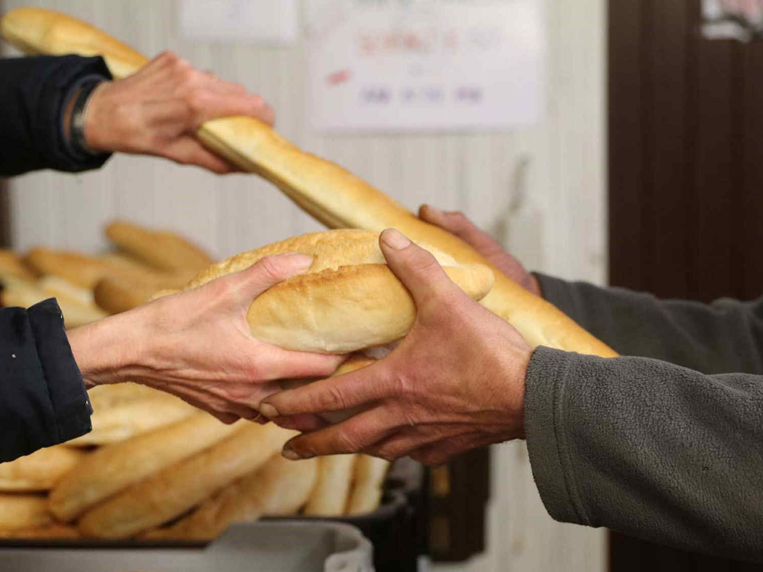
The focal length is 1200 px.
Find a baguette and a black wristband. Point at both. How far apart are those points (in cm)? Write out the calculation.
Baguette: at (336, 192), depth ~ 88.0 cm
Black wristband: at (81, 118), depth ~ 96.2 cm
Difference across the image ~ 21.8 cm
Depth difference = 96.2 - 88.0 = 8.2 cm
Total distance = sqrt(difference across the image**2 + depth difference**2) = sqrt(21.8**2 + 8.2**2) = 23.3 cm
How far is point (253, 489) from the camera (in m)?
0.990
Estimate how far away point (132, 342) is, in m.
0.739
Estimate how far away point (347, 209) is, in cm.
87.4
